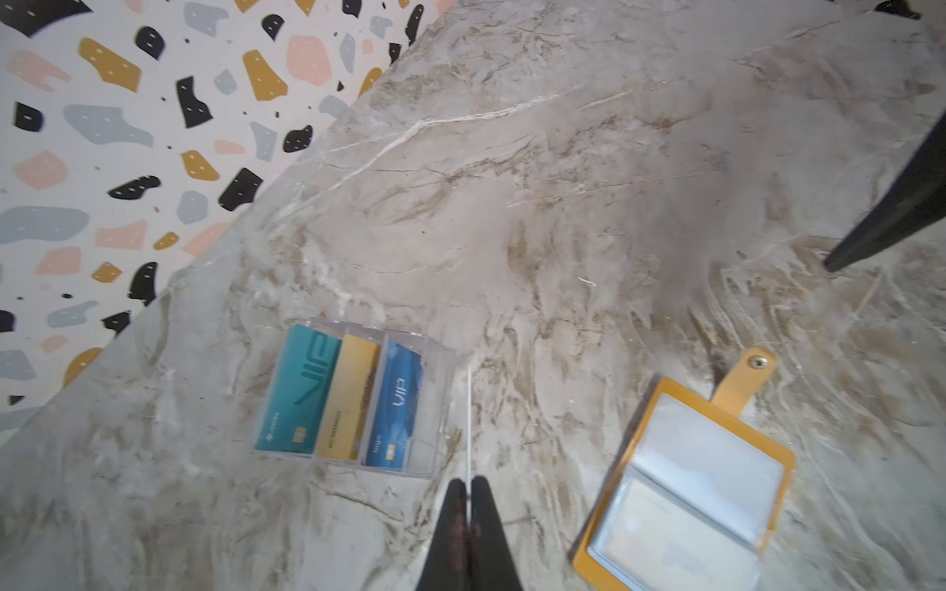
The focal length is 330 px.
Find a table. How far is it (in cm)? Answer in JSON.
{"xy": [563, 205], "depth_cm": 36.1}
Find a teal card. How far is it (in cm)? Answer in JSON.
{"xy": [299, 389], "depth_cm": 25.5}
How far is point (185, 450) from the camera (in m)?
0.317
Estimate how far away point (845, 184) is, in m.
0.329
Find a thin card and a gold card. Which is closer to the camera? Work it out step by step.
Thin card: at (468, 419), depth ≈ 29.4 cm
Gold card: at (348, 399), depth ≈ 25.8 cm
Depths: 25.8 < 29.4
Closer: gold card
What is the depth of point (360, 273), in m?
0.363
